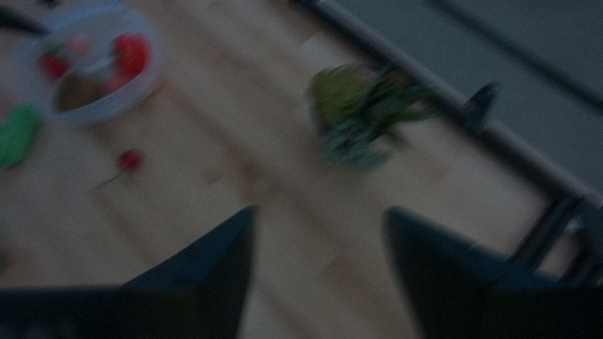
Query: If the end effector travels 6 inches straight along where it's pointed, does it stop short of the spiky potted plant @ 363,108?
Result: Yes.
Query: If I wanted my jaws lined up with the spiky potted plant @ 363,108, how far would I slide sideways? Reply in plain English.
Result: About 2.2 inches right, I think.
